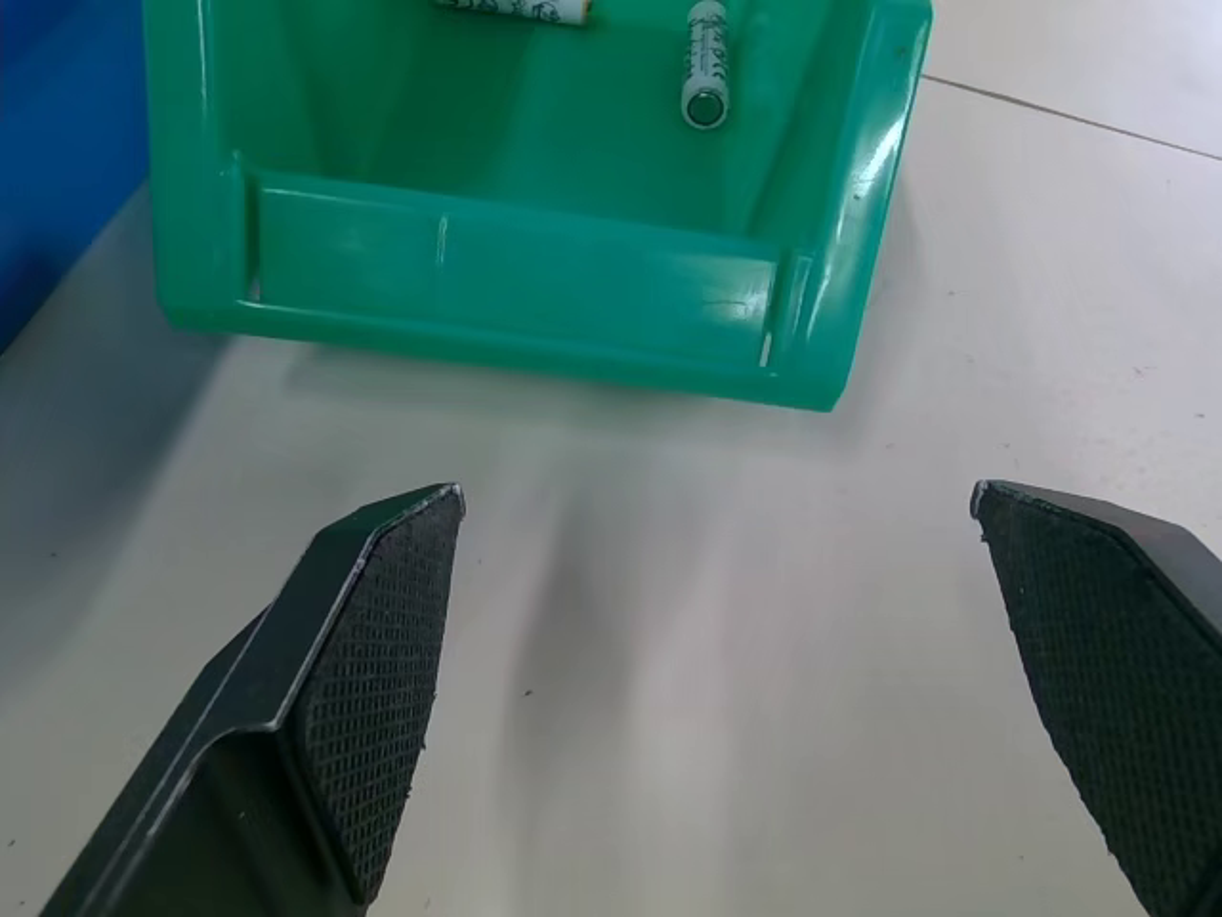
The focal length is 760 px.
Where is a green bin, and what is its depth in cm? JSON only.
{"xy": [506, 153], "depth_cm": 20.0}
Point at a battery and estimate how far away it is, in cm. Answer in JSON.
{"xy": [707, 90], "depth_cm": 19.7}
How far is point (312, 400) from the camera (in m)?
0.159
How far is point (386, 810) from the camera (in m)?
0.072
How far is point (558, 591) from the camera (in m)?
0.147
